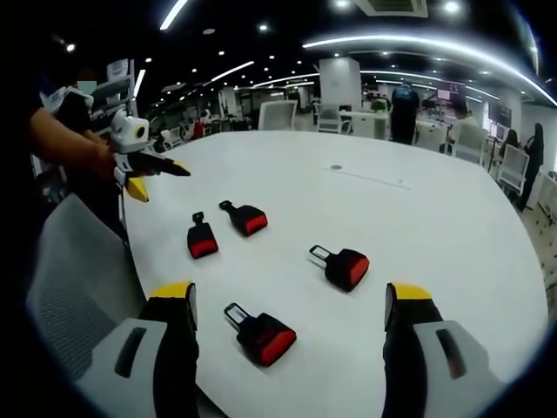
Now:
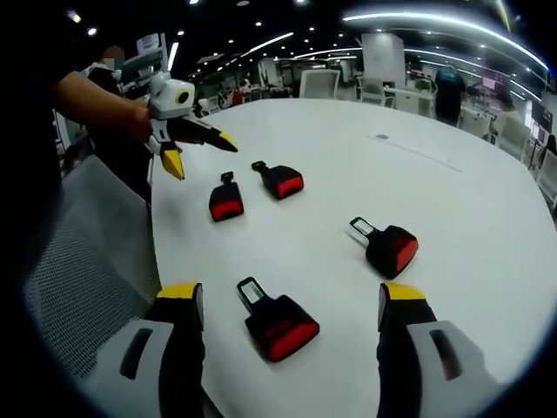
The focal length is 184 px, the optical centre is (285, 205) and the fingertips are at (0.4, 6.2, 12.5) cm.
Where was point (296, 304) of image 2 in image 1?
[274, 318]
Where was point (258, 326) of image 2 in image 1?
[247, 338]
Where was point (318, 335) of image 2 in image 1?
[296, 341]
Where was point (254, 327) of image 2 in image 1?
[244, 340]
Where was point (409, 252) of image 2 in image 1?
[361, 269]
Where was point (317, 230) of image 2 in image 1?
[282, 259]
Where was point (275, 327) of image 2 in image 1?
[261, 336]
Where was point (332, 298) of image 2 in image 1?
[303, 312]
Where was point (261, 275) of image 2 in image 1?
[242, 301]
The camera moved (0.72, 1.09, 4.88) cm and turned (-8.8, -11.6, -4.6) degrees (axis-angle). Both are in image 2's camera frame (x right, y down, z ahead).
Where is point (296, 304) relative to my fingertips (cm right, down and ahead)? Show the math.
Match in image 1: (274, 318)
Lens distortion: too large to triangulate
Depth ≈ 14.5 cm
Right of the camera ≈ 1.0 cm
Down from the camera ≈ 8.7 cm
Offset = (right, down, depth) - fingertips = (1.0, 8.7, 14.5) - (0.4, 6.2, 12.5) = (0.6, 2.5, 2.0) cm
Between the fingers? no
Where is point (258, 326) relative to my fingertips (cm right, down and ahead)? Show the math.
Match in image 1: (247, 338)
Lens distortion: too large to triangulate
Depth ≈ 13.2 cm
Right of the camera ≈ -2.3 cm
Down from the camera ≈ 10.3 cm
Offset = (right, down, depth) - fingertips = (-2.3, 10.3, 13.2) - (0.4, 6.2, 12.5) = (-2.7, 4.1, 0.7) cm
Between the fingers? no
